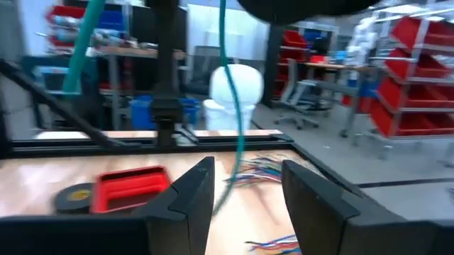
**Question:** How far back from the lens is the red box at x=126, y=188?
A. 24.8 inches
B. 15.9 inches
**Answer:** B

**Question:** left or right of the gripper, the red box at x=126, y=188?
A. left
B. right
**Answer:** A

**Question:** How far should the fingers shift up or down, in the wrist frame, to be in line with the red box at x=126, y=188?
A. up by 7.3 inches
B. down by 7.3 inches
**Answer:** B

